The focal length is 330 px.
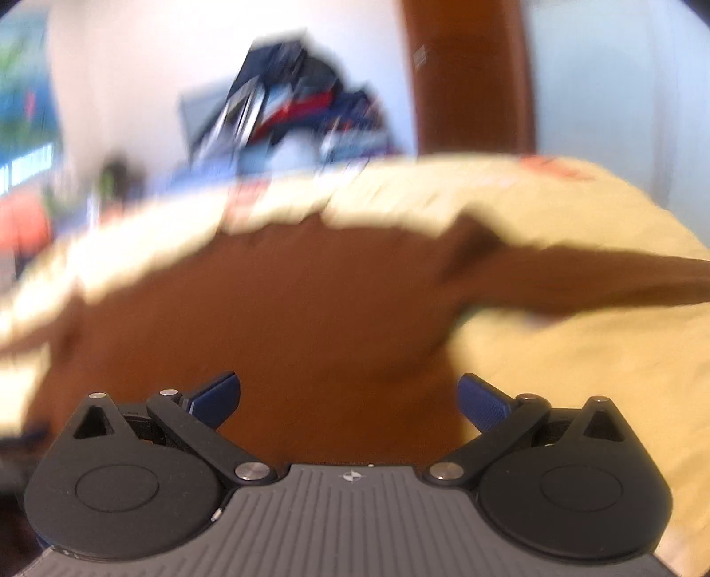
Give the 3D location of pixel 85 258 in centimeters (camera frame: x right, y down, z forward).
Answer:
(-51.5, -7.6, 48.3)

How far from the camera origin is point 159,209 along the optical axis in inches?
24.62

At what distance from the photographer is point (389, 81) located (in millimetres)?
2017

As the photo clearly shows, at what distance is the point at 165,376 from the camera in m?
0.219

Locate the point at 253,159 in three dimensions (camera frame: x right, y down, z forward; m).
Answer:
(-0.578, -0.823, 1.776)

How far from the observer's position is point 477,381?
0.366 ft

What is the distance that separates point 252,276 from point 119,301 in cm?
17.8

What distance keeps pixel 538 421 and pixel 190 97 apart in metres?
2.839

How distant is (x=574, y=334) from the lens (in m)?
0.195

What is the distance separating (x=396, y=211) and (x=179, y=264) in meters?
0.284

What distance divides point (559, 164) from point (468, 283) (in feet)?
1.603

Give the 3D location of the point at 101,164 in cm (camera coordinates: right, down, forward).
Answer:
(-223.1, -119.3, 213.9)

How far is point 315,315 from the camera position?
253 millimetres

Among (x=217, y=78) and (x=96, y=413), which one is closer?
(x=96, y=413)

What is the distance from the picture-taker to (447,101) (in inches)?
82.25

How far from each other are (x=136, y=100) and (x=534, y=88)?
285.0 cm

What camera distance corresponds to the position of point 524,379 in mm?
177

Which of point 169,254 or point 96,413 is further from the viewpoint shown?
point 169,254

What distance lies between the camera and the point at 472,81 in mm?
1982

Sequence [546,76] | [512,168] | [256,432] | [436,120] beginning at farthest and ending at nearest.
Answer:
[436,120] → [546,76] → [512,168] → [256,432]

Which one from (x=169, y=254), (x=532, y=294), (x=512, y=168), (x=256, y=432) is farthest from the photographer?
(x=512, y=168)

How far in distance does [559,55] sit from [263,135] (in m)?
1.629

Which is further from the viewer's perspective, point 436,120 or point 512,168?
point 436,120
